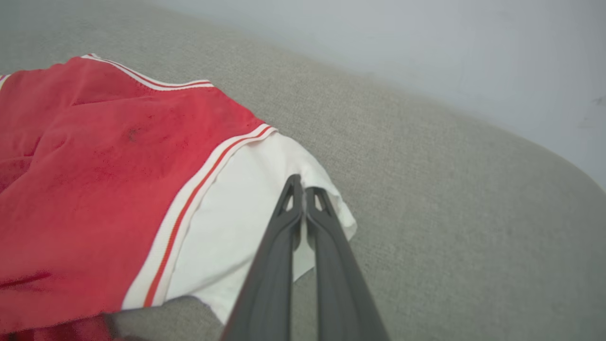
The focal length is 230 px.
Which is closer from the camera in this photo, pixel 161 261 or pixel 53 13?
pixel 161 261

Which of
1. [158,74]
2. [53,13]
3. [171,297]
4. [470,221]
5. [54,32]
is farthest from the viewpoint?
[53,13]

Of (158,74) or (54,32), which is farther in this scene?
(54,32)

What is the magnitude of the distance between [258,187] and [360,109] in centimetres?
15.4

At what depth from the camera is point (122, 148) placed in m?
0.186

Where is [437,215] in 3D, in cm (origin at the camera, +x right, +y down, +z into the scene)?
(11.5, 4.0, 19.6)

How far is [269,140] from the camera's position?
19.4 centimetres

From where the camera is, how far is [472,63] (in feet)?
1.184

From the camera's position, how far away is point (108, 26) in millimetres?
296

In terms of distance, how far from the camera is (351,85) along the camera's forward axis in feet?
0.947

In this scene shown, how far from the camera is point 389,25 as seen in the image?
0.368 meters

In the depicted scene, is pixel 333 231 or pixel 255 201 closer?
pixel 333 231

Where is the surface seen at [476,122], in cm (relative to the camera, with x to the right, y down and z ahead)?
(21.8, -5.8, 28.5)

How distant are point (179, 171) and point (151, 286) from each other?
8.5 centimetres

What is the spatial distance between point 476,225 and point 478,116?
0.317 metres

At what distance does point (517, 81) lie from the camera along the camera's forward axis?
351mm

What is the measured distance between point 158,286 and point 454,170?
266 millimetres

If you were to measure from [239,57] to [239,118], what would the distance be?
11.7 centimetres

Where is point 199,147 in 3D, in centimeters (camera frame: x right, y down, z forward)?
(-8.8, -1.8, 19.6)

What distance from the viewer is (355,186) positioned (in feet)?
0.660

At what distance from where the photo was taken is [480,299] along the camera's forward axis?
0.542 ft

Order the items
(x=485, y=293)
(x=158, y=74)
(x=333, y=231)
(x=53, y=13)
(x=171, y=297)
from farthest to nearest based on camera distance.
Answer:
(x=53, y=13), (x=158, y=74), (x=485, y=293), (x=171, y=297), (x=333, y=231)

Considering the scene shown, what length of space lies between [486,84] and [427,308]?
0.387 meters
